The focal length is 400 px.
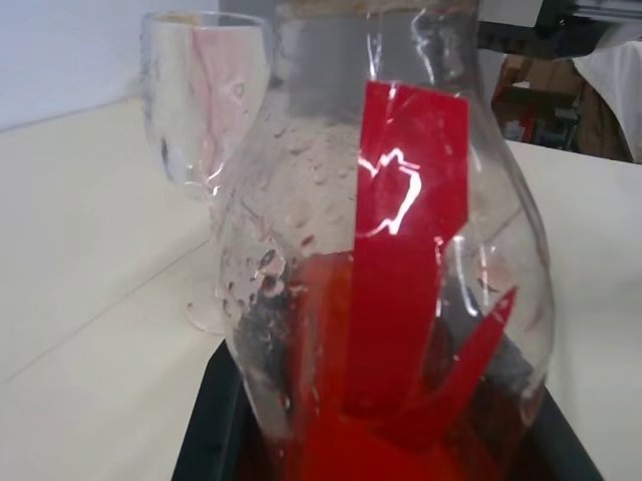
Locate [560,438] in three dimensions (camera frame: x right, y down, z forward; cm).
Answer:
(4.0, 3.3, 6.4)

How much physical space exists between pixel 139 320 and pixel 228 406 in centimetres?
23.2

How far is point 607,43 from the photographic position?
0.145 m

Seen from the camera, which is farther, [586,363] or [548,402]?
[586,363]

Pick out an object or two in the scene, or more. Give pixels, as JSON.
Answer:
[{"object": "clear stemmed wine glass", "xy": [206, 119]}]

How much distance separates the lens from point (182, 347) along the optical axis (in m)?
0.249

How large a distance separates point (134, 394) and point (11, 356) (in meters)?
0.086

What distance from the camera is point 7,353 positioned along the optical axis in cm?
23.9

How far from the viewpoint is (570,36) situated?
5.53 inches

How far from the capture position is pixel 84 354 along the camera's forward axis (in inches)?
9.47

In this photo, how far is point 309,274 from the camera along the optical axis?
75mm

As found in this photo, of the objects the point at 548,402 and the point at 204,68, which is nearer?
the point at 548,402

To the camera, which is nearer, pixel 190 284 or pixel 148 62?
pixel 148 62

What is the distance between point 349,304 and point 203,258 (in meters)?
0.276

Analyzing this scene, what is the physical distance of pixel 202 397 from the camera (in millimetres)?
65

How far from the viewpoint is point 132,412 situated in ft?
0.693

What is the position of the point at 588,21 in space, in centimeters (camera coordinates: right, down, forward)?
(9.4, -7.8, 13.7)
